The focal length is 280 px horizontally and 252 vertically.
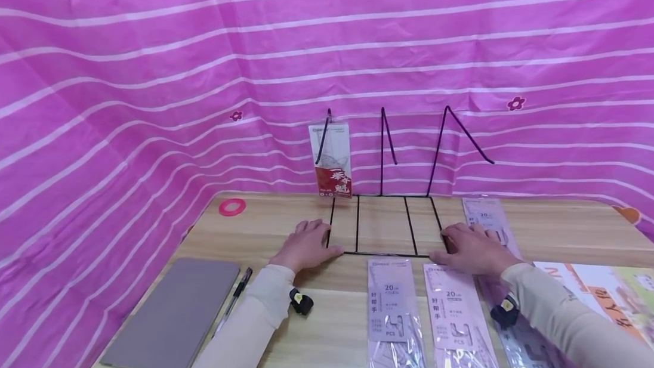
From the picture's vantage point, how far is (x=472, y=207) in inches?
27.19

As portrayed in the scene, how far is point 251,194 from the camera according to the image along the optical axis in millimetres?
771

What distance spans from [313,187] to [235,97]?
0.313 m

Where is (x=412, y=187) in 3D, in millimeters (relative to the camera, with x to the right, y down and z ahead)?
(221, 10, 722)

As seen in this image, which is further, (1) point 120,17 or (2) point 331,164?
(2) point 331,164

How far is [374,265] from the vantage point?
561 mm

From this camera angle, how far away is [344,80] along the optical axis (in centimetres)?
55.7

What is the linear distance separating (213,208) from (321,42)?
0.524 m

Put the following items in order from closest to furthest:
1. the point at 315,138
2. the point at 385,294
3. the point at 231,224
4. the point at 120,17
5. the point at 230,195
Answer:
the point at 120,17 → the point at 385,294 → the point at 315,138 → the point at 231,224 → the point at 230,195

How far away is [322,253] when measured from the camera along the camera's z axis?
547mm

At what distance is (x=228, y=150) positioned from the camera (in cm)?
66.6

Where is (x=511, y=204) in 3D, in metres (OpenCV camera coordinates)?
(0.447, 0.056, 0.681)

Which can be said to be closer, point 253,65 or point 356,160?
point 253,65

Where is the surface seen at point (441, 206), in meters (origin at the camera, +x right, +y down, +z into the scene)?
(0.288, 0.061, 0.706)

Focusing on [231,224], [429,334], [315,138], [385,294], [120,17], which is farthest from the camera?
[231,224]

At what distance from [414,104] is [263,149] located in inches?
14.57

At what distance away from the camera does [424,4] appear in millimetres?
454

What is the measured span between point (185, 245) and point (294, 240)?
10.58 inches

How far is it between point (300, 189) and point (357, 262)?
0.280m

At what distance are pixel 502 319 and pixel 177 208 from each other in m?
0.664

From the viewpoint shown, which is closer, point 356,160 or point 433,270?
point 433,270

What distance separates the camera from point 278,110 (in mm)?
582

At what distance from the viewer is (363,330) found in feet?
1.530
